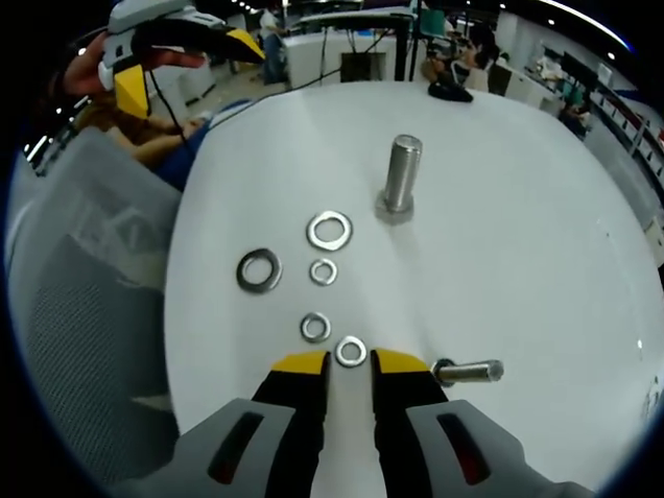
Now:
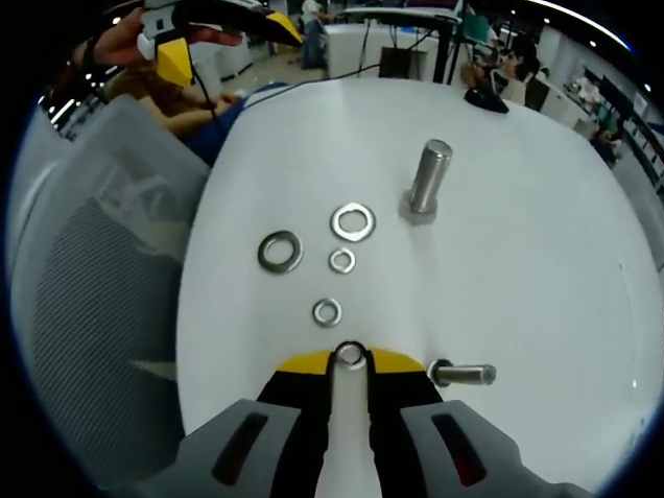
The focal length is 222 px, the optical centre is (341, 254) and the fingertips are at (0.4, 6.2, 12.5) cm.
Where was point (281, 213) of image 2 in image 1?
[255, 230]
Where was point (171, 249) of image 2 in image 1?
[153, 280]
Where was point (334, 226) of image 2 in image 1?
[311, 236]
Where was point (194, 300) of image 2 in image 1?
[179, 326]
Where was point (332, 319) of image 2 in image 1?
[321, 334]
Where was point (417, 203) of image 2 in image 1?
[392, 202]
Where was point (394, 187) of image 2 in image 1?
[367, 189]
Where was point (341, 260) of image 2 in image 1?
[323, 271]
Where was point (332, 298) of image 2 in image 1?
[318, 311]
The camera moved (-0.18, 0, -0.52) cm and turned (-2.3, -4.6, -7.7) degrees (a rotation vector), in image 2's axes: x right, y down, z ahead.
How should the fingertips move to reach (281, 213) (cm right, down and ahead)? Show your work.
In image 1: (255, 230)
Lens distortion: small
Without the rotation = (255, 230) rotated by (2.3, 4.6, 7.7) degrees = (279, 212)
Parallax in x = 279 − 281 = -2 px, too small to triangulate
Depth by eye ≈ 18.2 cm
Right of the camera ≈ -5.1 cm
Down from the camera ≈ -3.5 cm
Offset = (right, down, depth) − fingertips = (-5.1, -3.5, 18.2) − (0.4, 6.2, 12.5) = (-5.5, -9.7, 5.7) cm
Between the fingers? no
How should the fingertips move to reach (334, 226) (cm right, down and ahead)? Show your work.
In image 1: (311, 236)
Lens distortion: small
Without the rotation = (311, 236) rotated by (2.3, 4.6, 7.7) degrees = (332, 225)
Parallax in x = 332 − 334 = -2 px, too small to triangulate
Depth by eye ≈ 17.2 cm
Right of the camera = (x − centre x) × depth / focal length = (334 − 341) × 17.2 / 222 = -0.5 cm
Down from the camera = (y − centre y) × depth / focal length = (226 − 254) × 17.2 / 222 = -2.2 cm
Offset = (right, down, depth) − fingertips = (-0.5, -2.2, 17.2) − (0.4, 6.2, 12.5) = (-0.9, -8.4, 4.7) cm
Between the fingers? no
